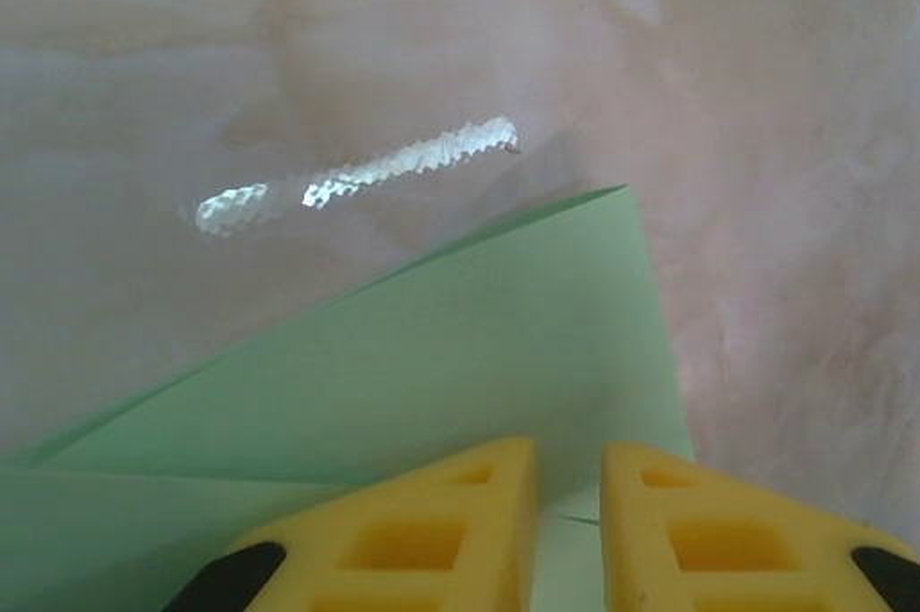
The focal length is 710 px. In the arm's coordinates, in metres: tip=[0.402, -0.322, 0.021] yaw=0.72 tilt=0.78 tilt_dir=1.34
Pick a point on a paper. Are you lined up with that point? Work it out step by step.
Paper: at (448, 355)
Spot straight below the gripper: (548, 464)
Offset right in the picture: about -0.015 m
Offset up in the picture: about 0.017 m
Picture right, in the arm's axes = (cos(yaw), sin(yaw)) = (cos(0.72), sin(0.72)) = (0.752, 0.659)
Picture up, in the arm's axes = (-sin(yaw), cos(yaw)) = (-0.659, 0.752)
Move = offset right * picture right + offset up * picture up = -0.015 * (0.752, 0.659) + 0.017 * (-0.659, 0.752) = (-0.022, 0.003) m
Target = tip + move = (0.402, -0.322) + (-0.022, 0.003) = (0.380, -0.319) m
Length of the move = sqrt((-0.022)^2 + 0.003^2) = 0.022 m
Lined up (within 0.02 m)? 0.022 >= 0.02, so no
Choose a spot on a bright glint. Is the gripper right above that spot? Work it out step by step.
Bright glint: at (360, 172)
Spot straight below the gripper: (548, 464)
Offset right in the picture: about -0.026 m
Offset up in the picture: about 0.040 m
Picture right, in the arm's axes = (cos(yaw), sin(yaw)) = (cos(0.72), sin(0.72)) = (0.752, 0.659)
Picture up, in the arm's axes = (-sin(yaw), cos(yaw)) = (-0.659, 0.752)
Move = offset right * picture right + offset up * picture up = -0.026 * (0.752, 0.659) + 0.040 * (-0.659, 0.752) = (-0.046, 0.013) m
Target = tip + move = (0.402, -0.322) + (-0.046, 0.013) = (0.356, -0.309) m
Length of the move = sqrt((-0.046)^2 + 0.013^2) = 0.048 m
Lined up (within 0.02 m)? 0.048 >= 0.02, so no
